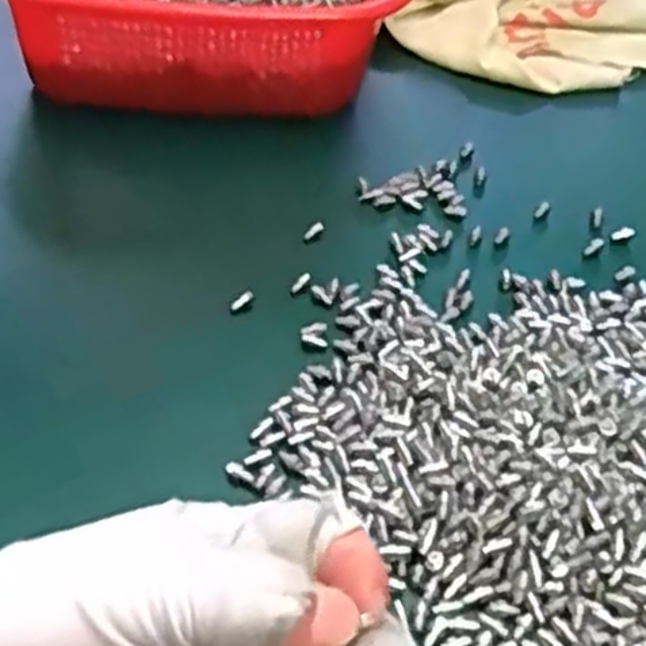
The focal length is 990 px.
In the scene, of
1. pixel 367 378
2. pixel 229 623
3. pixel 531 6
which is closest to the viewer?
pixel 229 623

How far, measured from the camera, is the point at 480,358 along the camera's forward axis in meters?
0.380

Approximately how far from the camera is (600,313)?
1.333 ft

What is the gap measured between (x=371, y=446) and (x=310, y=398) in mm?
31

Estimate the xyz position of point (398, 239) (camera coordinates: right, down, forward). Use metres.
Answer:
(0.032, -0.036, 0.426)

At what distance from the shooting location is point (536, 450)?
347 millimetres

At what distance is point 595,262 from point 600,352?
2.21 inches

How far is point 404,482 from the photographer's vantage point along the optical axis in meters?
0.336

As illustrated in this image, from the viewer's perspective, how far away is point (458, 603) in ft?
1.044

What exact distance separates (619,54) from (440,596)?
0.340m

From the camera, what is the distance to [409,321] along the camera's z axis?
393mm

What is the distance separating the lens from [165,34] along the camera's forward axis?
0.429 metres

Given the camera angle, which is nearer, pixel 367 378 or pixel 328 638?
pixel 328 638

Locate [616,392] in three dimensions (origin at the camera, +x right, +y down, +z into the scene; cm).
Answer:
(10.7, 2.4, 37.4)

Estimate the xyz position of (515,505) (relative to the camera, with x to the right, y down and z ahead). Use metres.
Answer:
(0.061, 0.057, 0.331)

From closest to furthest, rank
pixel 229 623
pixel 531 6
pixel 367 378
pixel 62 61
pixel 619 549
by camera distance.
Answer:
pixel 229 623 < pixel 619 549 < pixel 367 378 < pixel 62 61 < pixel 531 6

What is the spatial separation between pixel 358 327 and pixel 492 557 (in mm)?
104

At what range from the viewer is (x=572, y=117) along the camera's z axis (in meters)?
0.506

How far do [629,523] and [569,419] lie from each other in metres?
0.042

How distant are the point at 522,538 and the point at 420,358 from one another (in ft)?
0.260

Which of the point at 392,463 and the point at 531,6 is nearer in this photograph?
the point at 392,463

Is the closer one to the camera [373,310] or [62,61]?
[373,310]

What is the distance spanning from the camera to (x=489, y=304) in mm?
406
